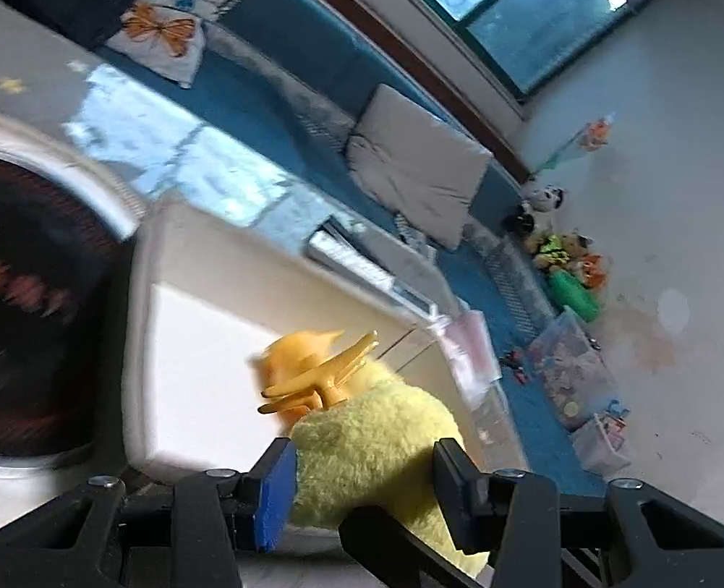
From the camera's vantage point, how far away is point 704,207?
1.97 m

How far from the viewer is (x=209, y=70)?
153.3 centimetres

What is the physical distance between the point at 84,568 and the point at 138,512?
24 millimetres

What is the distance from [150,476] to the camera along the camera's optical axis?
0.653 ft

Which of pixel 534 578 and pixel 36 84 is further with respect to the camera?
pixel 36 84

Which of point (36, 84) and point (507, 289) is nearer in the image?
point (36, 84)

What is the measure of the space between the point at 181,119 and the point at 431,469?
0.51 m

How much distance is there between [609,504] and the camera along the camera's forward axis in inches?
3.24

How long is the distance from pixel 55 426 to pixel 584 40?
3.34m

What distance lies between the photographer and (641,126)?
92.36 inches

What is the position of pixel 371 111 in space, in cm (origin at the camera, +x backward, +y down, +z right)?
(-194.4, -68.7, 3.4)

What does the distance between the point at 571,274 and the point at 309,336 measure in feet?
6.84

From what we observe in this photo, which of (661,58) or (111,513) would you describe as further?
(661,58)

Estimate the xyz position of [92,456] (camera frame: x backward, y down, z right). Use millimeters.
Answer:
(-248, 83, -141)

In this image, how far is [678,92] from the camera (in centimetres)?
223.7

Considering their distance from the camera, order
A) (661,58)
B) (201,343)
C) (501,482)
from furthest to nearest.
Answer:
(661,58), (201,343), (501,482)

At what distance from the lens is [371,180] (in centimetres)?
194.3

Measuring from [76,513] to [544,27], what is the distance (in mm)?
3250

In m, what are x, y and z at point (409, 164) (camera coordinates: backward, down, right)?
(-2.020, -0.496, 0.179)

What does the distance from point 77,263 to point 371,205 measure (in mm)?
1584

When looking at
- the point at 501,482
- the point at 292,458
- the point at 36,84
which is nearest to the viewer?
the point at 501,482

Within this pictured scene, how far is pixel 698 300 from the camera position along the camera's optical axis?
1.86 metres

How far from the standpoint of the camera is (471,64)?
8.672 feet
